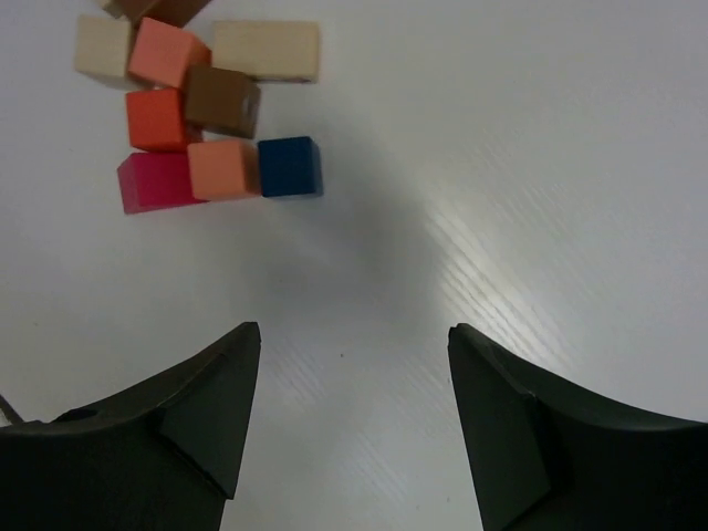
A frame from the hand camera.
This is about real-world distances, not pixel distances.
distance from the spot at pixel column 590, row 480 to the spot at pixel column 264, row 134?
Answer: approx. 243 mm
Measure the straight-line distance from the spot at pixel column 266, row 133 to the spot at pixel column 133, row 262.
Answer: approx. 117 mm
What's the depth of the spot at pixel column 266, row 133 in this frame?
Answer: approx. 258 mm
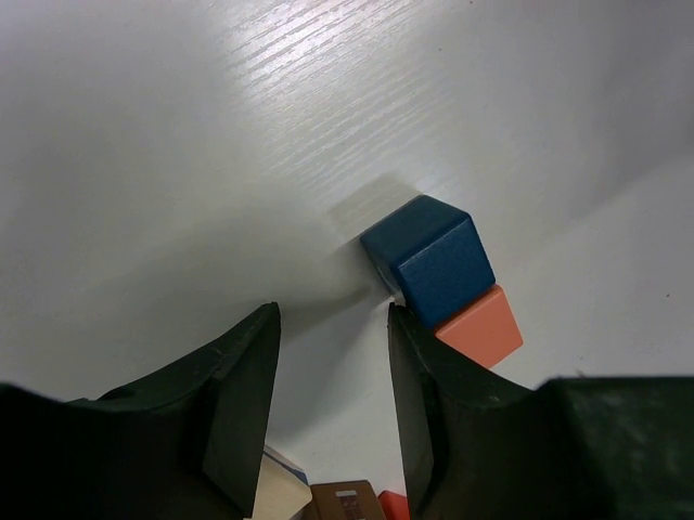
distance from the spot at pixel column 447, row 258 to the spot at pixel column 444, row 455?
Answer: approx. 75 mm
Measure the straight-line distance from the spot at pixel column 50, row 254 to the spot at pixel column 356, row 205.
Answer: approx. 94 mm
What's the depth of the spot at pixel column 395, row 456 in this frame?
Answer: approx. 200 mm
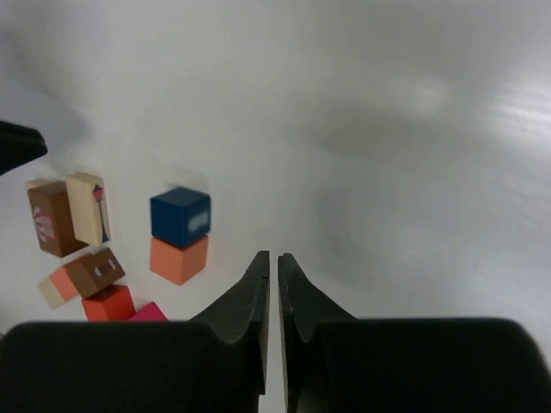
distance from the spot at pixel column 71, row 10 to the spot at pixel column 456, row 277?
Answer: approx. 314 mm
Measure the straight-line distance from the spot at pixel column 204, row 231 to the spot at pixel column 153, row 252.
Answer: approx. 39 mm
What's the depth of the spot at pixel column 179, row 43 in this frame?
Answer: approx. 223 mm
